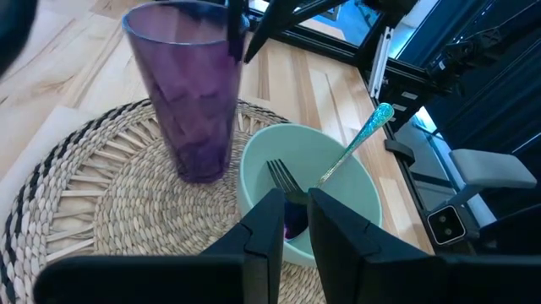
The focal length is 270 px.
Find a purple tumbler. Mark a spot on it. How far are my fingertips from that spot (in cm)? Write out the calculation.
Where the fingertips would meet: at (297, 202), depth ≈ 11.0 cm
Purple tumbler: at (193, 93), depth ≈ 21.2 cm
Ahead = object depth - fingertip depth = 21.2 - 11.0 = 10.2 cm
Right of the fingertips ≈ -7.1 cm
Down from the fingertips ≈ -6.7 cm
Total distance = √(ahead² + right² + down²) = √(10.2² + (-7.1)² + (-6.7)²) = 14.1 cm
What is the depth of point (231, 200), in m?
0.309
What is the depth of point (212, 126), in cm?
24.7
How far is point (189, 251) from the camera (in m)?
0.259
